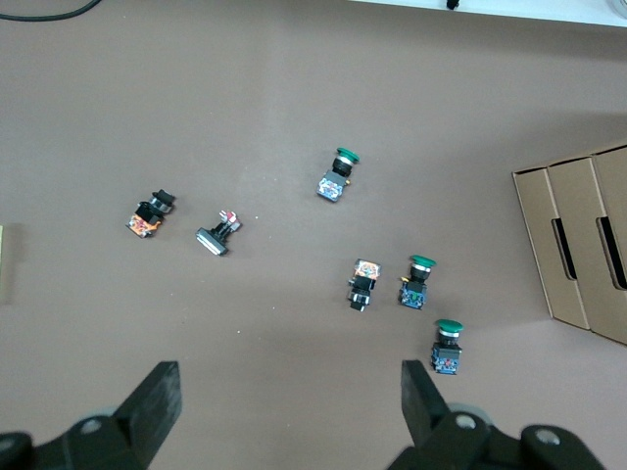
* **viewer distance to the spot at [385, 446]:** 0.606 meters
* **the spot at [544, 40] camera range:** 0.587 meters
* **the spot at [207, 62] distance to camera:** 0.589 meters
* **estimated depth of the spot at [446, 68]:** 0.588 meters
* **3D distance between the spot at [431, 60] and the spot at [207, 62]:** 0.350 meters
* **distance from camera to the spot at [431, 60]:** 0.588 meters
* **depth reading for the spot at [335, 426]:** 0.606 meters
